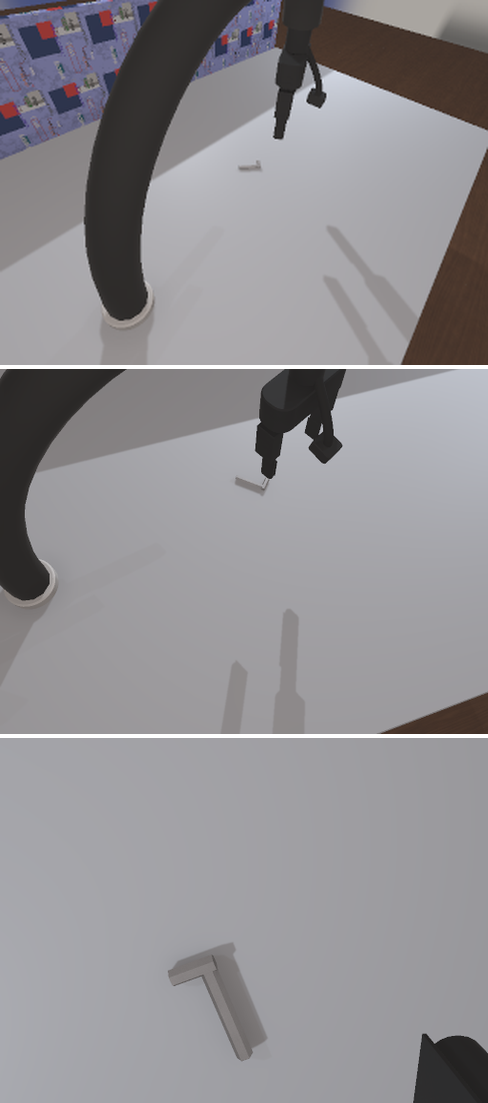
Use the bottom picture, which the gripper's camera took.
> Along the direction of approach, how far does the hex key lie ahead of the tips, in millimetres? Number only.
144
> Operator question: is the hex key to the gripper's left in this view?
nope
